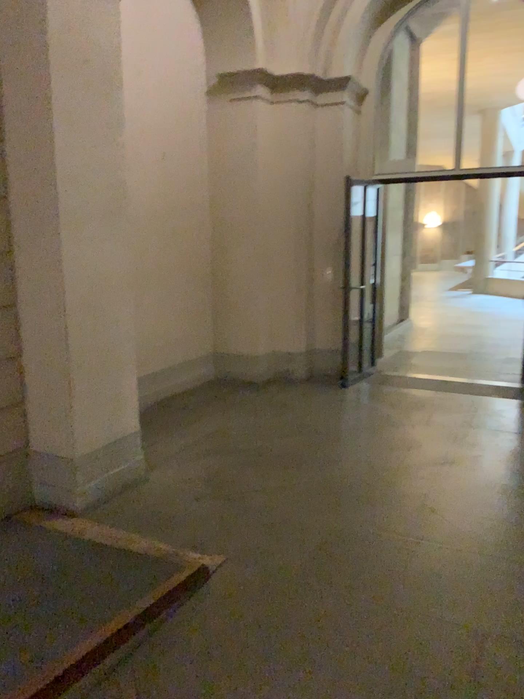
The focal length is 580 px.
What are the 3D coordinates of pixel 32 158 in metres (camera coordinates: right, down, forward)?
(-1.20, -0.98, 3.04)

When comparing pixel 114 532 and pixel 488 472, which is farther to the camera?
pixel 488 472

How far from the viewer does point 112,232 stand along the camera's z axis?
3.35 meters

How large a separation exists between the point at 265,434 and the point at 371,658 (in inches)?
98.4

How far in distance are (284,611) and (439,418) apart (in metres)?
2.90

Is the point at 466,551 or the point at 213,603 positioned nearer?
the point at 213,603

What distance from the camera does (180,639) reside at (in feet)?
7.38

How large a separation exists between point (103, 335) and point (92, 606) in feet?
4.99

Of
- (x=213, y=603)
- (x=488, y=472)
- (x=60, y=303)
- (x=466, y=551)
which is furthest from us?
(x=488, y=472)

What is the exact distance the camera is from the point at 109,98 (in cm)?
322

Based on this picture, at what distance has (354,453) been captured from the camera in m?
4.18

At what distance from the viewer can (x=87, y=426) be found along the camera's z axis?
331 centimetres

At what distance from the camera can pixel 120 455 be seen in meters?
3.57

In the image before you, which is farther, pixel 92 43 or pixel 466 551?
pixel 92 43

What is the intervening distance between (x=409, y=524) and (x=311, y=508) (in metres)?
0.55

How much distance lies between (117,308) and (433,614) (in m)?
2.29

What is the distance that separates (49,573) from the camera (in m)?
2.61

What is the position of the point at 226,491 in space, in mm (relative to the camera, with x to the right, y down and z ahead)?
(-224, 881, 3572)

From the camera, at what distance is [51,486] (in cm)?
330

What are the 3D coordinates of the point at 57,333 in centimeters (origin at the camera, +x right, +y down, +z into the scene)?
(-110, -8, 313)

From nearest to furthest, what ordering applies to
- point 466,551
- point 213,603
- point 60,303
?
point 213,603
point 466,551
point 60,303

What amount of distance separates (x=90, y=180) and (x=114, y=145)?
11.2 inches

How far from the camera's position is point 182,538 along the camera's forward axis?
3006 mm
